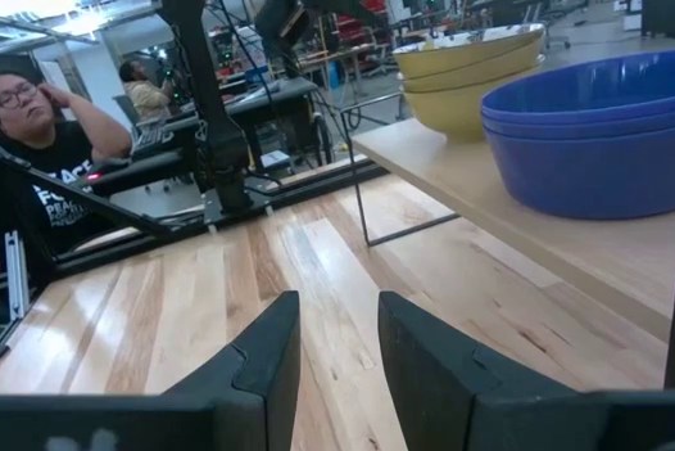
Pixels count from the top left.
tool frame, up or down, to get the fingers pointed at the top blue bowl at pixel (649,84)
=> Up
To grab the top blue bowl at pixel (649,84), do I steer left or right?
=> Right
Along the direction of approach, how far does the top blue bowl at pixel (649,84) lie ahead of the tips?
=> Around 15.9 cm
